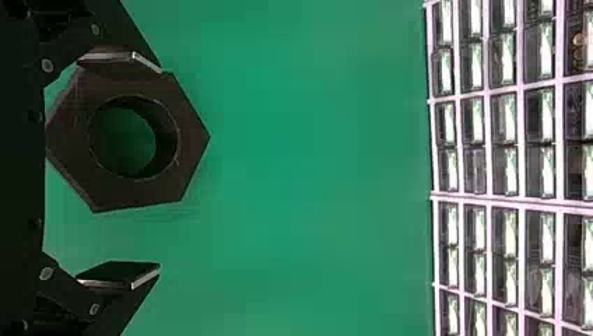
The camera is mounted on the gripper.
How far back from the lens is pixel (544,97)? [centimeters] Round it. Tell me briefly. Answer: In this image, the depth of pixel (544,97) is roughly 40 centimeters.
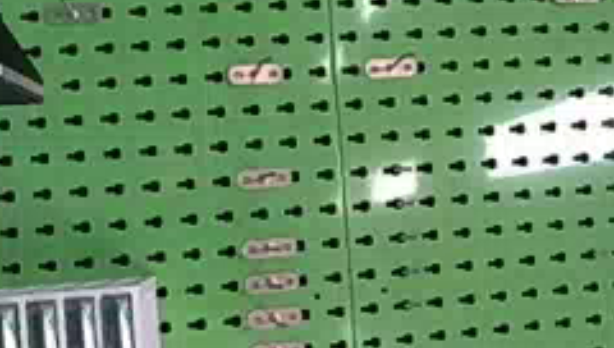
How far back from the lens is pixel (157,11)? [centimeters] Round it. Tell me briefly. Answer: In this image, the depth of pixel (157,11) is roughly 80 centimeters.
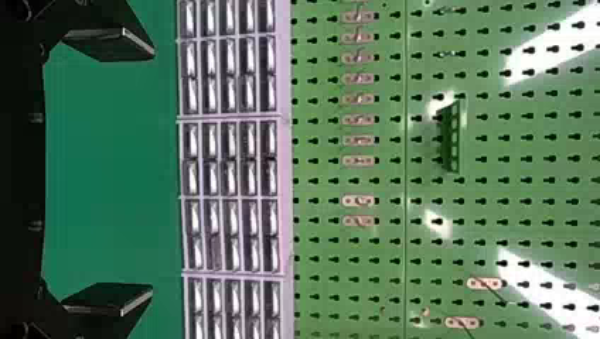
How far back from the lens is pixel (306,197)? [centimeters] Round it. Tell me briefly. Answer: In this image, the depth of pixel (306,197) is roughly 77 centimeters.
